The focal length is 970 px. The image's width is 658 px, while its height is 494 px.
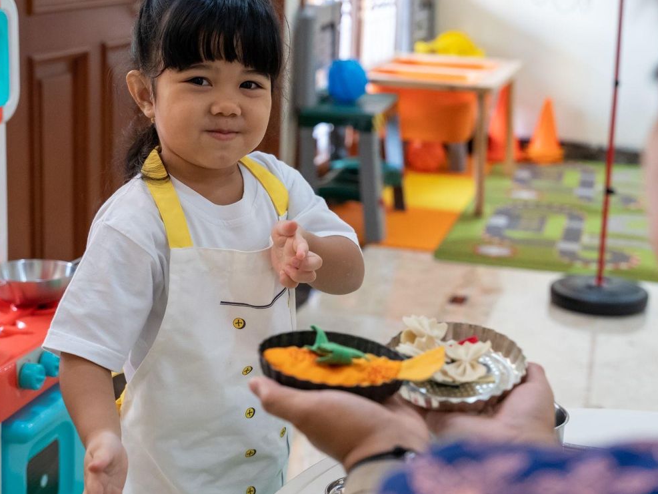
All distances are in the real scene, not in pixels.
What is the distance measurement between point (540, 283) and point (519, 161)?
2.29 meters

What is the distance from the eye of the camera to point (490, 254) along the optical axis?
13.8ft

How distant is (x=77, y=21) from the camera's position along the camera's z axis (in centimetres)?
255

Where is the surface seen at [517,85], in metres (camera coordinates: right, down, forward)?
(1.22, -1.04, 6.32)

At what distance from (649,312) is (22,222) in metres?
2.31

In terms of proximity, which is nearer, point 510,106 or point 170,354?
point 170,354

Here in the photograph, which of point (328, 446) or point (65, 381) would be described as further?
point (65, 381)

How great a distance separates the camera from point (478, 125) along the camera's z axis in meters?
4.82

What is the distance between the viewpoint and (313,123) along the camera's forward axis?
414 cm

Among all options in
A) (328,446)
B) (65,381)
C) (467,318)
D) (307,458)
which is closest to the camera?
(328,446)

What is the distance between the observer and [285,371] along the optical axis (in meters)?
0.84

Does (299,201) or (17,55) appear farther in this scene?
(17,55)

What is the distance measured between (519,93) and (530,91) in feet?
0.25

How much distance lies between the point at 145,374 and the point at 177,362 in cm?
4

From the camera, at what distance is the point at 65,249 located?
262 cm

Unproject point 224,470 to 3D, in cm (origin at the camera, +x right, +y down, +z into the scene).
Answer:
(-13, 28, 121)

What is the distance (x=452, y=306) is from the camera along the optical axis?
11.7 feet

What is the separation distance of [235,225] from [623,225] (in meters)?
3.75

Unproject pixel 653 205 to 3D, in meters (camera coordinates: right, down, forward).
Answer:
(0.18, -0.02, 0.54)

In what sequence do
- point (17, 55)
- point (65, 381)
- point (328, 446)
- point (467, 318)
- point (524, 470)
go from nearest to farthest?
1. point (524, 470)
2. point (328, 446)
3. point (65, 381)
4. point (17, 55)
5. point (467, 318)

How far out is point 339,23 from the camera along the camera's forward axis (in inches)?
175

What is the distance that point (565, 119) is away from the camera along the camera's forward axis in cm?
625

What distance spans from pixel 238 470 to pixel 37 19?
1.54 meters
